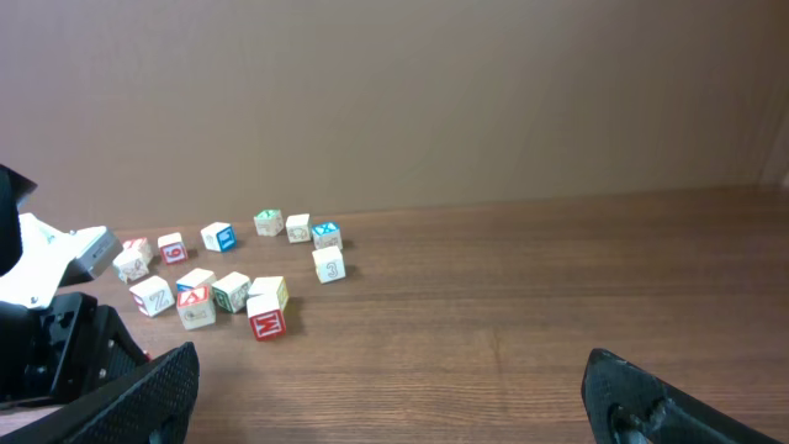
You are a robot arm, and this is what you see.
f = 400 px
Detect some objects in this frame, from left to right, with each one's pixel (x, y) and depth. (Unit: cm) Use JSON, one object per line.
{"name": "white letter block", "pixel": [130, 264], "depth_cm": 50.6}
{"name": "white letter block", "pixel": [143, 246], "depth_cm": 54.5}
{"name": "white letter block", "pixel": [153, 295], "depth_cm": 43.4}
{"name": "white letter block", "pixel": [171, 247], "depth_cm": 54.1}
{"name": "white letter block", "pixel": [195, 307], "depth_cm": 40.3}
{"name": "white letter block", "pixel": [196, 278], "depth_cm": 44.6}
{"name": "white letter block", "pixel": [218, 236], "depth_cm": 55.7}
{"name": "white letter block", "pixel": [231, 291], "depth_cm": 42.0}
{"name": "white letter block", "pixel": [265, 317], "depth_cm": 37.8}
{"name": "white letter block", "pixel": [268, 222], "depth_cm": 58.7}
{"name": "white letter block", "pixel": [274, 285], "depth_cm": 41.5}
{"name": "white letter block", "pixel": [297, 226], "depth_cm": 55.4}
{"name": "white letter block", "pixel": [327, 234], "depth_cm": 51.7}
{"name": "white letter block", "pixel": [329, 262], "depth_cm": 45.8}

